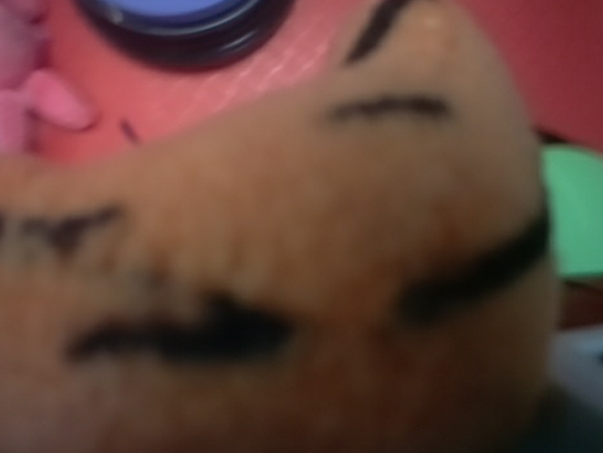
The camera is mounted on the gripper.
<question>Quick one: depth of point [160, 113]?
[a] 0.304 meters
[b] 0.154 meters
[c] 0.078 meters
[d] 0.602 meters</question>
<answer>[b]</answer>
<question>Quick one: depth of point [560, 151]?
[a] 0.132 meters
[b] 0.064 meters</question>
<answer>[a]</answer>
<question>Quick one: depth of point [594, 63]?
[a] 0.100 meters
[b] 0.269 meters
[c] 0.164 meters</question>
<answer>[c]</answer>
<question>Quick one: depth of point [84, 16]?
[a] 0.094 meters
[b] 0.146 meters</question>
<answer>[b]</answer>
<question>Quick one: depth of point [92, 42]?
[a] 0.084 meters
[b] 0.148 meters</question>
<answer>[b]</answer>
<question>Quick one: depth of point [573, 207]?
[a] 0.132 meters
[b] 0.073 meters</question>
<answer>[a]</answer>
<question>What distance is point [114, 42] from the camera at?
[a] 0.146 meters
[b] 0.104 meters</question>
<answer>[a]</answer>
